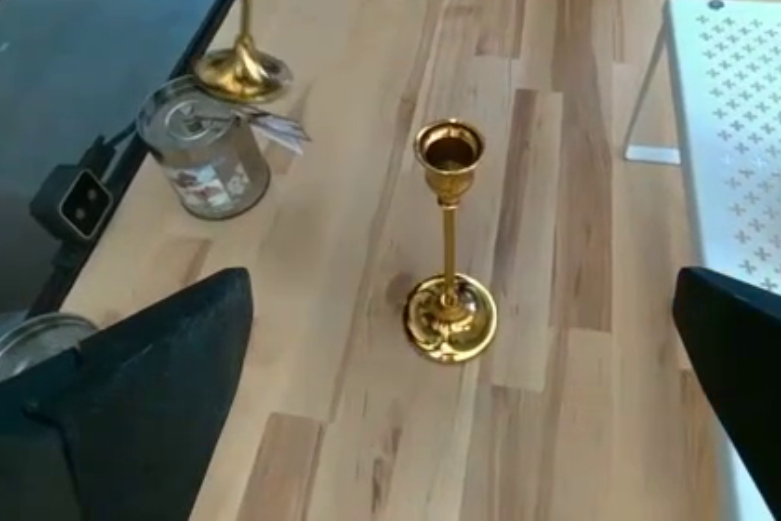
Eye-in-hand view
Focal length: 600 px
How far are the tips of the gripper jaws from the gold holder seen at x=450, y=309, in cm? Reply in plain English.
I'd put it at 31.3 centimeters.

